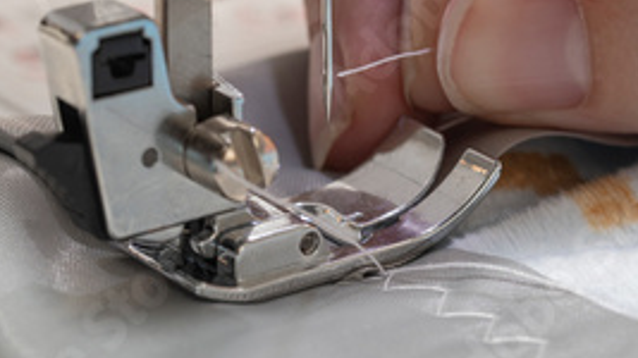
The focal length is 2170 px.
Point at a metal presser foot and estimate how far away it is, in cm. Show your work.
Location: (225, 168)
Edge pixels: (53, 96), (431, 244)
Apparent size = sqrt((431 - 53)^2 + (244 - 96)^2) = 406 px
Real size ≈ 3.4 cm
Distance from the camera = focal length * real size / apparent size = 2170 * 3.4 / 406 = 18.2 cm
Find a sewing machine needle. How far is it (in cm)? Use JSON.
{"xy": [326, 17], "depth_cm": 19.8}
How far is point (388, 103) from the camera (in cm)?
22.2
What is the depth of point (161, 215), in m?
0.180
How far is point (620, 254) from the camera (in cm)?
19.4
